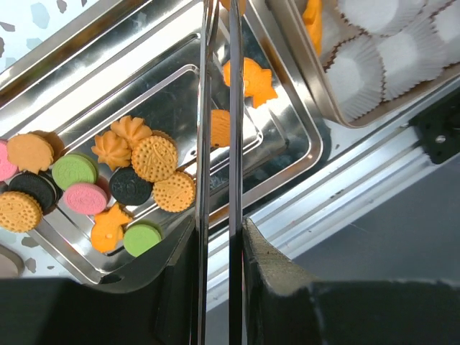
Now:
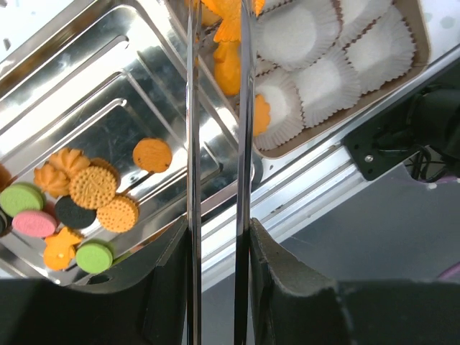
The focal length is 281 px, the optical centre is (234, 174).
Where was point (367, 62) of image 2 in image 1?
[447, 36]
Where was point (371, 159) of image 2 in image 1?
[442, 139]
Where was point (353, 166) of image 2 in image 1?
[419, 149]
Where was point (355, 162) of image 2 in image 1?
[424, 143]
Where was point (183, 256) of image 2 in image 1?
on the gripper
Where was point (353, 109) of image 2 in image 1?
[434, 82]
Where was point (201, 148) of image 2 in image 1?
[269, 121]
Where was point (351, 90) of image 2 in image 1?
[433, 63]
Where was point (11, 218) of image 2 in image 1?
[62, 191]
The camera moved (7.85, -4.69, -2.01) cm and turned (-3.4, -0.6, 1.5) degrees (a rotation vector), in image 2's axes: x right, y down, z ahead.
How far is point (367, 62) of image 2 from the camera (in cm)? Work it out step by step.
Match in image 1: (447, 36)
Lens distortion: small
Corrected for the turn = (447, 36) rotated by (3.4, 0.6, -1.5) degrees = (455, 8)
Shift in x = 455 - 367 = 88 px
Pixels from centre = 455 - 234 = 221 px
Depth = (focal length * move right - pixels from centre * move ahead) / shift = (281 * 7.85 - 221 * (-2.01)) / 88 = (2205.85 - (-444.21)) / 88 = 2650.06 / 88 = 30.1 cm
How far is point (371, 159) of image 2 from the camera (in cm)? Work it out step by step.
Match in image 1: (442, 139)
Lens distortion: small
Corrected for the turn = (442, 139) rotated by (3.4, 0.6, -1.5) degrees = (447, 116)
Shift in x = 447 - 371 = 76 px
Pixels from centre = 447 - 234 = 213 px
Depth = (focal length * move right - pixels from centre * move ahead) / shift = (281 * 7.85 - 213 * (-2.01)) / 76 = (2205.85 - (-428.13)) / 76 = 2633.98 / 76 = 34.7 cm
